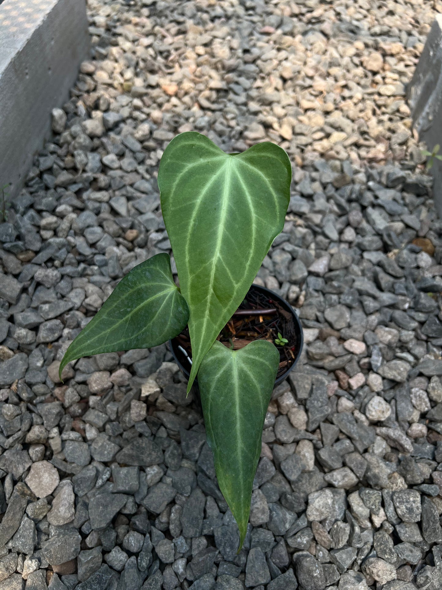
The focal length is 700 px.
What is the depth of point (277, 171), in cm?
46.2
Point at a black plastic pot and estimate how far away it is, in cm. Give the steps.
Location: (283, 304)
Opposite edges: (174, 358), (299, 323)
Size in pixels = sqrt((299 - 174)**2 + (358 - 323)**2) = 130 px
Actual size ~ 11.0 cm
Distance = focal length * actual size / size in pixels = 700 * 11.0 / 130 = 59.2 cm
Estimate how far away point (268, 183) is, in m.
0.464
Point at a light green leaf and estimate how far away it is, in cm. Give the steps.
Location: (220, 225)
Opposite edges: (188, 390), (228, 154)
Size in pixels = sqrt((228 - 188)**2 + (390 - 154)**2) = 239 px
Actual size ~ 15.5 cm
Distance = focal length * actual size / size in pixels = 700 * 15.5 / 239 = 45.4 cm
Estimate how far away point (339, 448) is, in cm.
61.5
